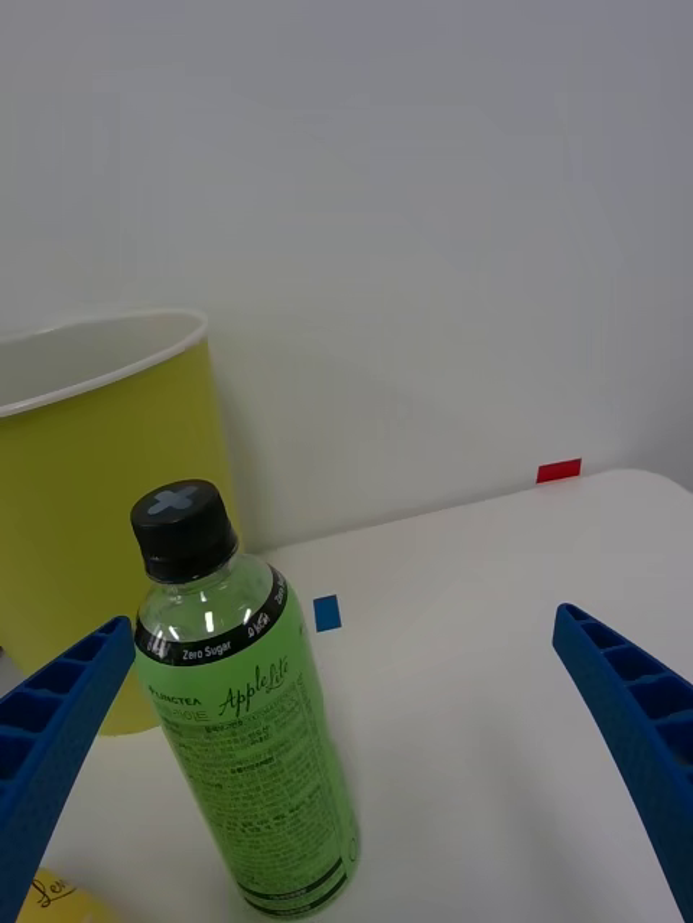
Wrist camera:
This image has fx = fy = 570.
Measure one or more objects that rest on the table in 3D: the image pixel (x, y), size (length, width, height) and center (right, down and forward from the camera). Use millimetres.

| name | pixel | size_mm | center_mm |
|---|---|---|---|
| green plastic bottle | [225, 665] | [55, 39, 207] | [-36, 109, 220] |

